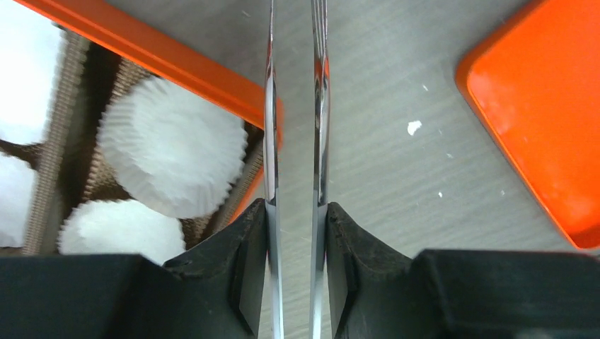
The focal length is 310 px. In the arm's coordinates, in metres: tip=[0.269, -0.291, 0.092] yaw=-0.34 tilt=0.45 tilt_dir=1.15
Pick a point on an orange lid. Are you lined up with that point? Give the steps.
Orange lid: pixel (528, 74)
Going straight down, the gripper lands at: (292, 152)
Gap right in the picture ≈ 0.154 m
Gap up in the picture ≈ 0.053 m
Picture right, in the arm's axes = (cos(yaw), sin(yaw)) = (cos(-0.34), sin(-0.34)) = (0.943, -0.333)
Picture up, in the arm's axes = (-sin(yaw), cos(yaw)) = (0.333, 0.943)
Move = gap right * picture right + gap up * picture up = 0.154 * (0.943, -0.333) + 0.053 * (0.333, 0.943) = (0.163, -0.001) m
Goal = tip + move = (0.269, -0.291) + (0.163, -0.001) = (0.432, -0.292) m
Length of the move = sqrt(0.163^2 + (-0.001)^2) = 0.163 m
Lined up (within 0.02 m)? 0.163 >= 0.02, so no
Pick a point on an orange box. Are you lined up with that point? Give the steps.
Orange box: pixel (96, 20)
Going straight down, the gripper lands at: (292, 152)
Gap right in the picture ≈ -0.089 m
Gap up in the picture ≈ 0.084 m
Picture right, in the arm's axes = (cos(yaw), sin(yaw)) = (cos(-0.34), sin(-0.34)) = (0.943, -0.333)
Picture up, in the arm's axes = (-sin(yaw), cos(yaw)) = (0.333, 0.943)
Move = gap right * picture right + gap up * picture up = -0.089 * (0.943, -0.333) + 0.084 * (0.333, 0.943) = (-0.056, 0.109) m
Goal = tip + move = (0.269, -0.291) + (-0.056, 0.109) = (0.213, -0.182) m
Length of the move = sqrt((-0.056)^2 + 0.109^2) = 0.123 m
Lined up (within 0.02 m)? 0.123 >= 0.02, so no
